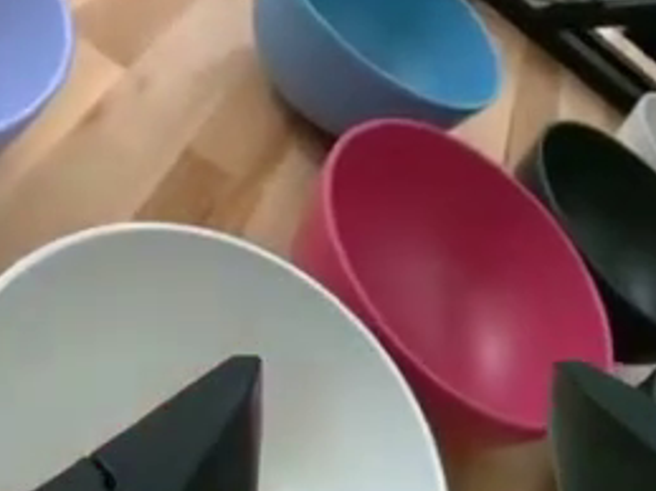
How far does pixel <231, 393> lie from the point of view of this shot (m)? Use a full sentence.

Along the camera's viewing axis, pixel <231, 393> is 0.093 metres out.

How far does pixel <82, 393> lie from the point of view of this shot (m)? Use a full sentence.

Along the camera's viewing axis, pixel <82, 393> is 0.263 metres out.

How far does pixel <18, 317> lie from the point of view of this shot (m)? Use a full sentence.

Along the camera's viewing axis, pixel <18, 317> is 0.226 metres out.

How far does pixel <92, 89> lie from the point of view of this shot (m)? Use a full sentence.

Along the camera's viewing axis, pixel <92, 89> is 0.383 metres out.

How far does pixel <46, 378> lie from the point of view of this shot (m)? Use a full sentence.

Along the camera's viewing axis, pixel <46, 378> is 0.248 metres out.

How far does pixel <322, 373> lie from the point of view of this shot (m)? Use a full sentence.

Along the camera's viewing axis, pixel <322, 373> is 0.272 metres out.

